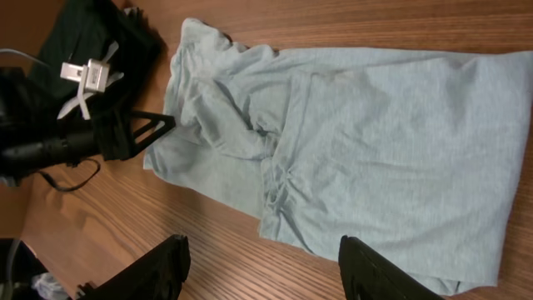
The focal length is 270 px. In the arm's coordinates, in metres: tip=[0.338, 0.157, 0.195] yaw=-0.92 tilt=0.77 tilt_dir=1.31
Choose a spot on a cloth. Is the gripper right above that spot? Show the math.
Cloth: at (356, 142)
Going straight down, the gripper lands at: (369, 212)
Error right in the image ≈ -0.009 m
Error up in the image ≈ 0.072 m
Image right, in the arm's axes = (cos(yaw), sin(yaw)) = (cos(-0.92), sin(-0.92)) = (0.606, -0.796)
Image up, in the arm's axes = (-sin(yaw), cos(yaw)) = (0.796, 0.606)
Move = error right * image right + error up * image up = -0.009 * (0.606, -0.796) + 0.072 * (0.796, 0.606) = (0.052, 0.051) m
Target = tip + move = (0.338, 0.157) + (0.052, 0.051) = (0.390, 0.208) m
Distance to move = sqrt(0.052^2 + 0.051^2) = 0.073 m
Lined up (within 0.02 m)? 0.073 >= 0.02, so no
